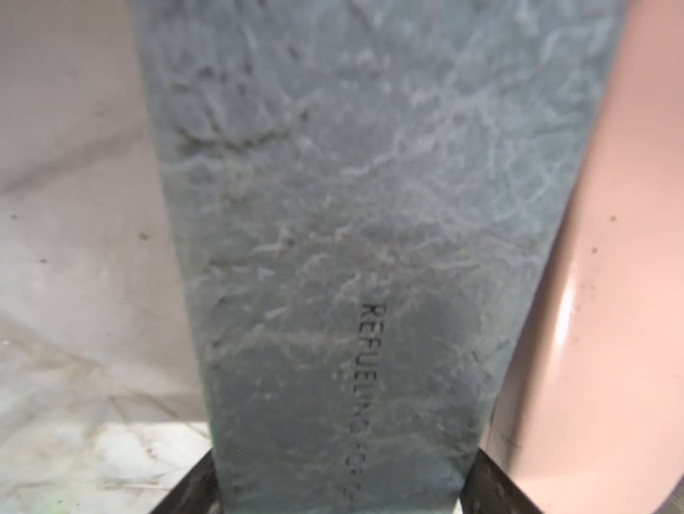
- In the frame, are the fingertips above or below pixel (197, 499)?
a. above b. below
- a. above
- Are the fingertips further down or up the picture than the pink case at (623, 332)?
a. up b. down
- b. down
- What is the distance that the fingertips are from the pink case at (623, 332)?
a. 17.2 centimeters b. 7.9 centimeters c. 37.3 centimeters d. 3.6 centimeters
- b. 7.9 centimeters
